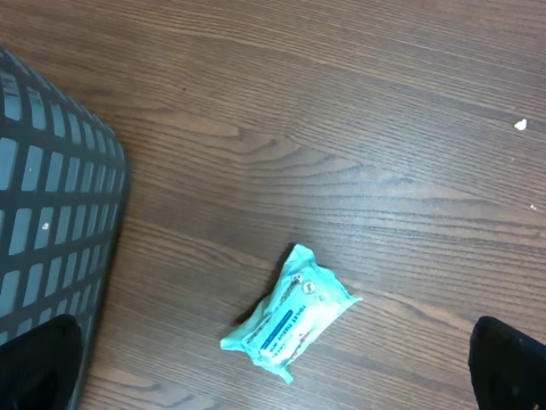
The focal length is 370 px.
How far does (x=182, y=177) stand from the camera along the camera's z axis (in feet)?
1.286

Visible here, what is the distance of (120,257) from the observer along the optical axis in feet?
1.295

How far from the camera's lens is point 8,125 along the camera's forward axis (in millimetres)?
192

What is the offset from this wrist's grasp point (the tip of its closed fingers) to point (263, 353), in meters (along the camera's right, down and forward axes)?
(-0.008, 0.105, 0.250)

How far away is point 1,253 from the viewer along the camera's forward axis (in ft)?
0.681

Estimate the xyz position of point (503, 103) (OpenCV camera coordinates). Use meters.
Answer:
(0.237, -0.105, 0.378)

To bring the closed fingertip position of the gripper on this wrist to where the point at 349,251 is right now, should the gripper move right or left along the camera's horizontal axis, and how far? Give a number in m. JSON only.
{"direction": "right", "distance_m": 0.081}

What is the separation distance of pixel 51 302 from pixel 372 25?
1.279 feet

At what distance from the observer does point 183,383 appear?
1.289 ft

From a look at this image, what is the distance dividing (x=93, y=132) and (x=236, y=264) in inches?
7.33

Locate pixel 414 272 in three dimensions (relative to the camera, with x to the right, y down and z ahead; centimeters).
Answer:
(14.7, 7.0, 38.2)

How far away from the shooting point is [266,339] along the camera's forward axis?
34.7 centimetres

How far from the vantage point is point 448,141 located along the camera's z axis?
0.380 meters

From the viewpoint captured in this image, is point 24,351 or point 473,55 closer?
point 24,351

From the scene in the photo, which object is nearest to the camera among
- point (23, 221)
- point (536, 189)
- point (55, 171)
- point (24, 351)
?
point (24, 351)

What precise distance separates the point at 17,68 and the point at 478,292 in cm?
42.9

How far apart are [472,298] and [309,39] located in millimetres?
318

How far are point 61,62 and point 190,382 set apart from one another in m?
0.372

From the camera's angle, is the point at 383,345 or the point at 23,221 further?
the point at 383,345

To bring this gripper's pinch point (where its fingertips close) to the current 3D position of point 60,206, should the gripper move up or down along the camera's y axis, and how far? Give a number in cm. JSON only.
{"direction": "up", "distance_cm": 3.3}

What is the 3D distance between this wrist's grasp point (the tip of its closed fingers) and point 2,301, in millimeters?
202

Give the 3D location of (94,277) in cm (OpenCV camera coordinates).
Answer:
(-16.7, 6.8, 34.3)

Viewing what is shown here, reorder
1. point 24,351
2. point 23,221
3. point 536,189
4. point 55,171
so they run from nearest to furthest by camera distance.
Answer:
point 24,351 → point 23,221 → point 55,171 → point 536,189

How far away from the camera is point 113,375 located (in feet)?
1.300

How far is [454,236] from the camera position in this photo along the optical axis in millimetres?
380

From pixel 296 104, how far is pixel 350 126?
6.2cm

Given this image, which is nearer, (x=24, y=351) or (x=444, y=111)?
(x=24, y=351)
